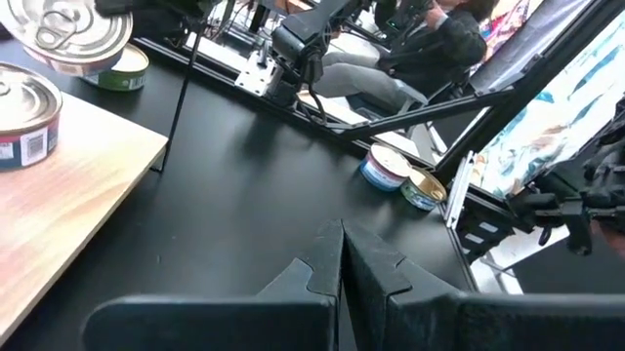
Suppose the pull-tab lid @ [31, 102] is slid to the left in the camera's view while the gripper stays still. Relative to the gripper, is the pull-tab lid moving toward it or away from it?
away from it

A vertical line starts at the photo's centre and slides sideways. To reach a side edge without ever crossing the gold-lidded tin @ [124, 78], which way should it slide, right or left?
right

